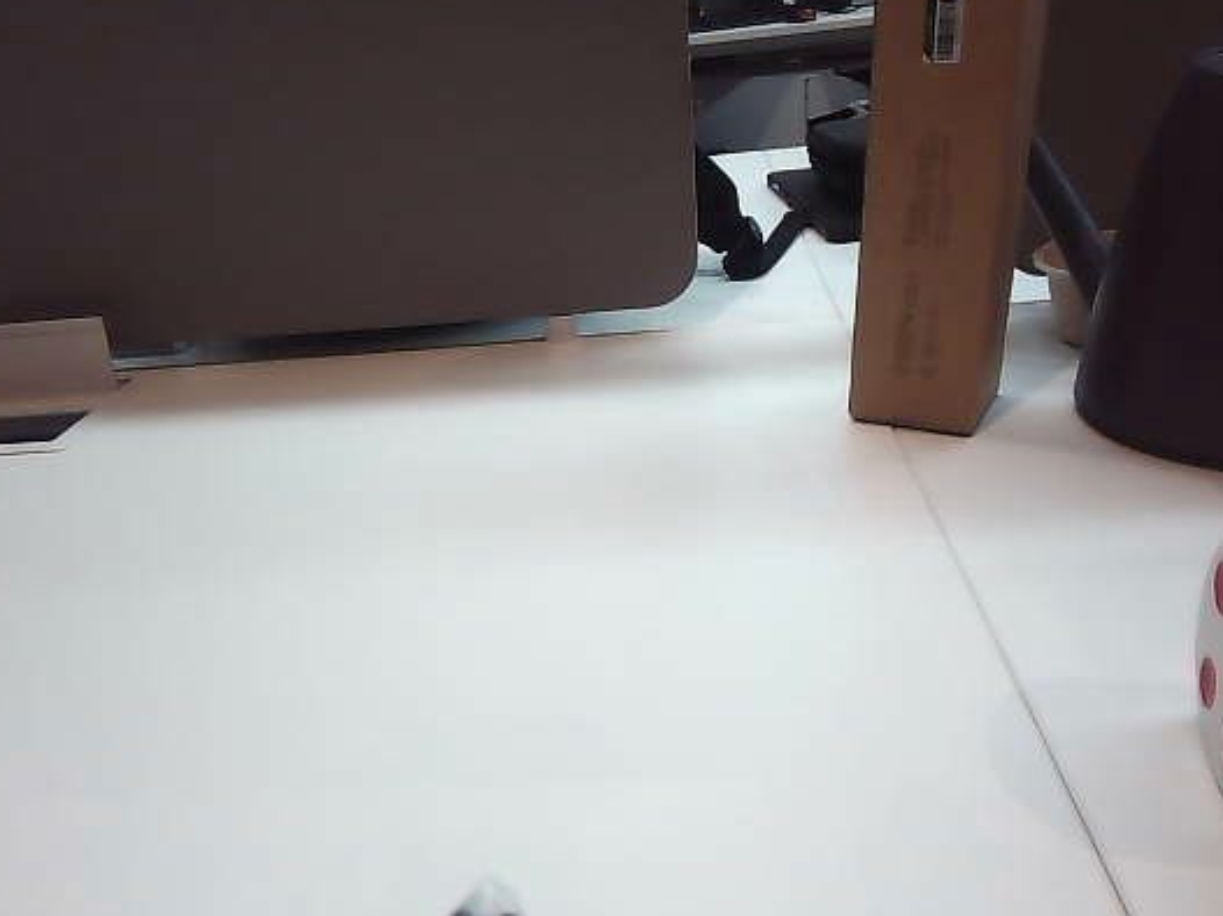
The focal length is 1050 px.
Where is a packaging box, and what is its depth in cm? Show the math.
Position in the image: (956, 56)
Edge pixels: (866, 193), (1021, 203)
Apparent span = sqrt((1021 - 866)^2 + (203 - 193)^2) = 155 px
Real span: about 7.3 cm
Distance = focal length * real span / apparent span = 1050 * 7.3 / 155 = 49.5 cm
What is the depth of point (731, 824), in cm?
32.6
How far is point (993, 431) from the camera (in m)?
0.568
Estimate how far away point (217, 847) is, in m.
0.338
